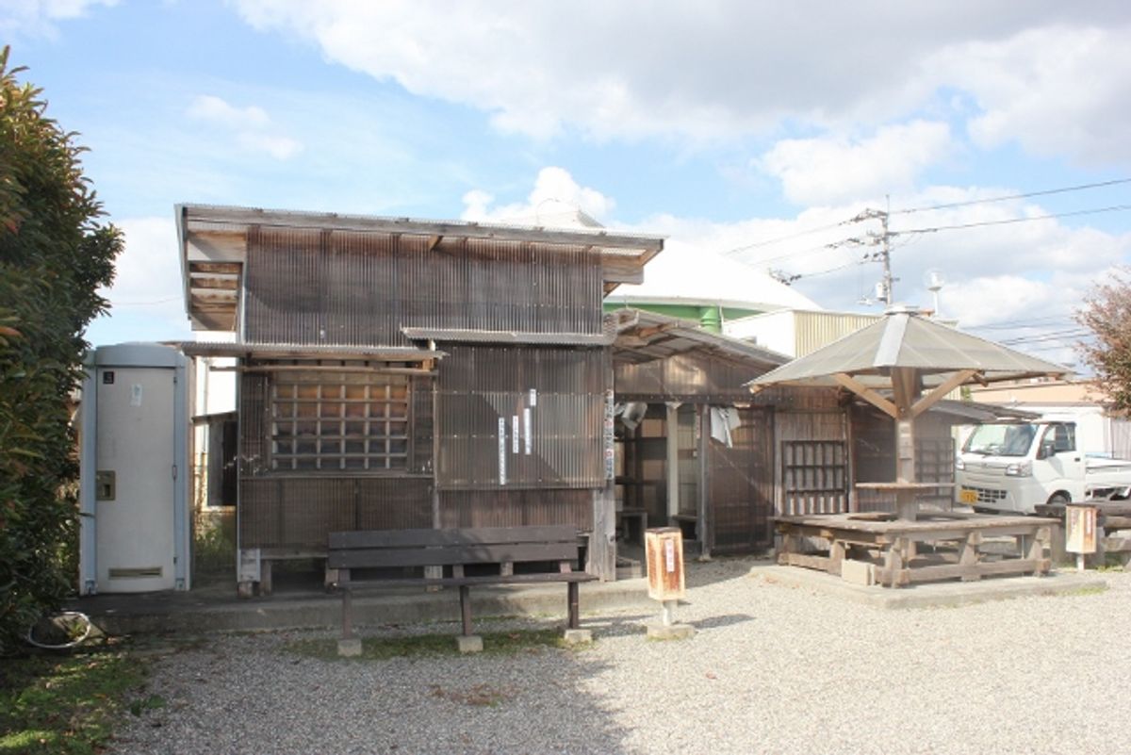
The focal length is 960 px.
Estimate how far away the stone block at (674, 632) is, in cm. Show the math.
Edge pixels: (646, 632), (695, 630)
Actual span ≈ 40.8 cm
Apparent span = √((695 - 646)² + (632 - 630)²) = 49 px
Distance = focal length × actual span / apparent span = 960 × 40.8 / 49 = 799.3 cm
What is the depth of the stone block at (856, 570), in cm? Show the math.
Edge pixels: (840, 572), (874, 572)
Actual span ≈ 35.4 cm
Apparent span = 874 - 840 = 34 px
Distance = focal length × actual span / apparent span = 960 × 35.4 / 34 = 999.5 cm
